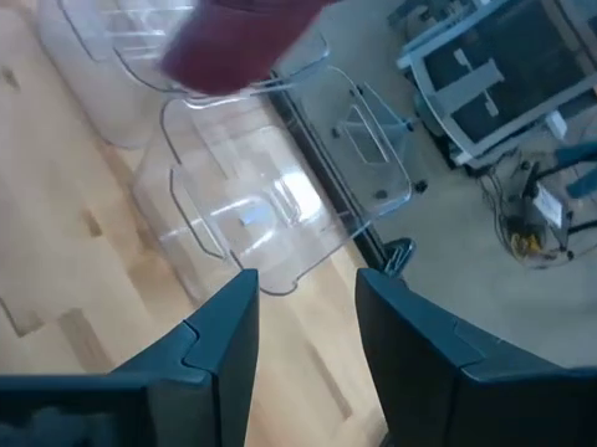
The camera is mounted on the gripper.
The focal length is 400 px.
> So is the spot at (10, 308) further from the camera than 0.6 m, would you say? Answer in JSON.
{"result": false}
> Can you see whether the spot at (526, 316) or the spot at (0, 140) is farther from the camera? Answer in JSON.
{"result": "spot at (526, 316)"}
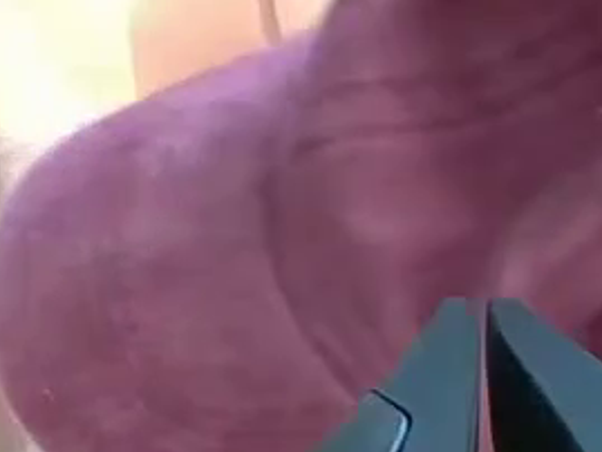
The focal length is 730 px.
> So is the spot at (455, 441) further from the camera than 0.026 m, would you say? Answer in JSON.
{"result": true}
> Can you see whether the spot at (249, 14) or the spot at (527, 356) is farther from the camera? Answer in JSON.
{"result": "spot at (249, 14)"}
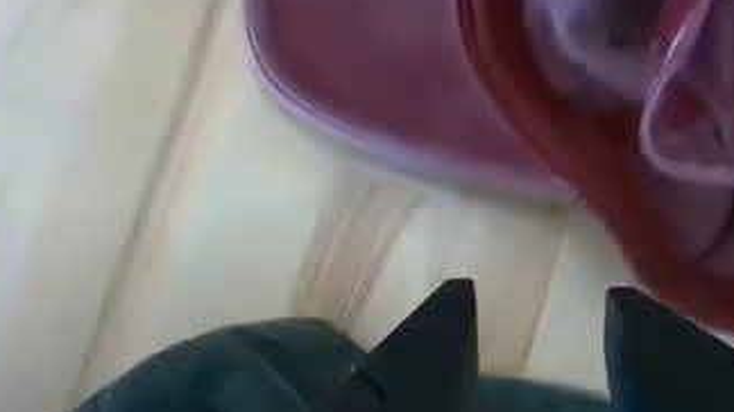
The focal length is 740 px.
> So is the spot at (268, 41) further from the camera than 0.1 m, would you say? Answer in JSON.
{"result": true}
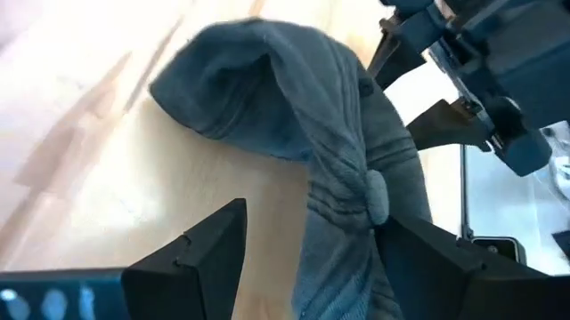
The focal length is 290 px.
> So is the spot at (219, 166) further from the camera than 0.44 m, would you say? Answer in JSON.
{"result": false}
